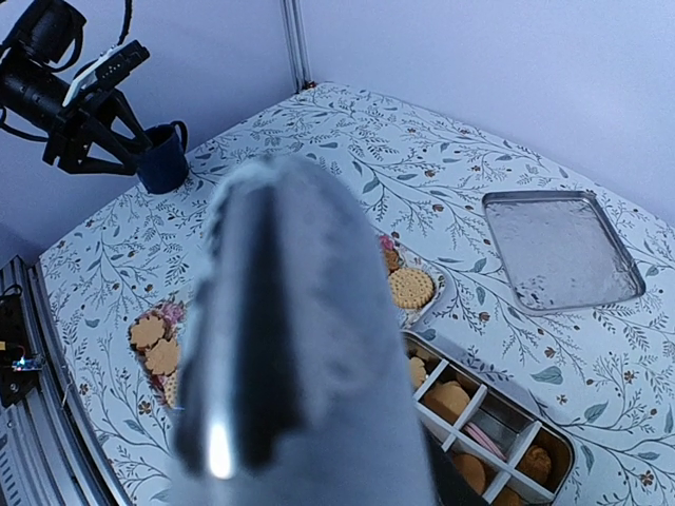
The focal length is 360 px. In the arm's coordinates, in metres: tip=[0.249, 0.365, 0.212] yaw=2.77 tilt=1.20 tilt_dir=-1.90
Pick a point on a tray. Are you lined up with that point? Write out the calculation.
Tray: pixel (565, 258)
Going straight down, the gripper lands at: (369, 491)
Gap right in the picture ≈ 0.249 m
Gap up in the picture ≈ 0.216 m
Picture right, in the arm's axes = (cos(yaw), sin(yaw)) = (cos(2.77), sin(2.77)) = (-0.932, 0.363)
Picture up, in the arm's axes = (-sin(yaw), cos(yaw)) = (-0.363, -0.932)
Move = gap right × picture right + gap up × picture up = 0.249 × (-0.932, 0.363) + 0.216 × (-0.363, -0.932) = (-0.310, -0.111) m
Target = tip + move = (0.249, 0.365) + (-0.310, -0.111) = (-0.061, 0.254) m
Length of the move = √((-0.310)² + (-0.111)²) = 0.329 m
Lined up (within 0.02 m)? 0.329 ≥ 0.02, so no
